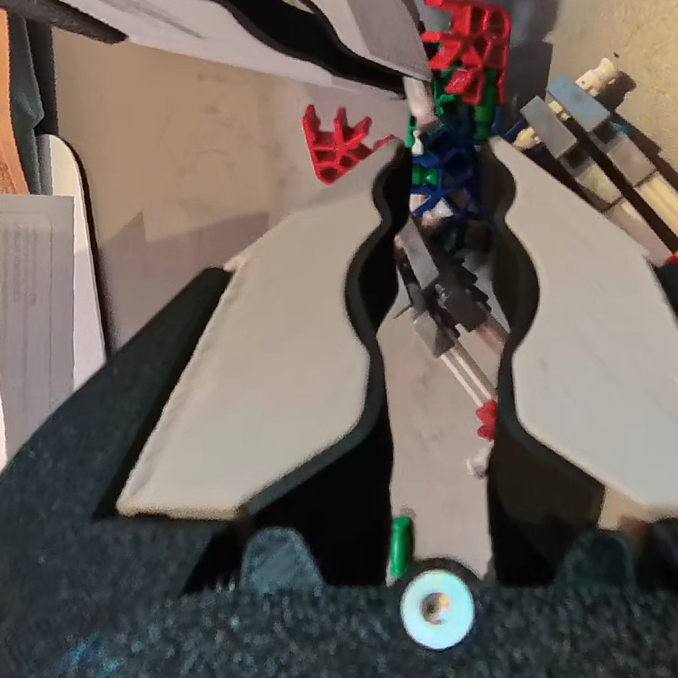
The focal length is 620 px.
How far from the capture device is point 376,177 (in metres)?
0.114

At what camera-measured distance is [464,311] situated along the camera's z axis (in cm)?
14.6

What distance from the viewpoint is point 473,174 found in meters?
0.140

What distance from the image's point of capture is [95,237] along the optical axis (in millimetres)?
303

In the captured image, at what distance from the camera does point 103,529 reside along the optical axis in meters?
0.071

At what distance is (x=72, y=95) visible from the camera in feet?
0.964

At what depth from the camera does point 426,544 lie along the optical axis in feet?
0.691

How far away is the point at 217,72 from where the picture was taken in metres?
0.230

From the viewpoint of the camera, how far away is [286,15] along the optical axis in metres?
0.134
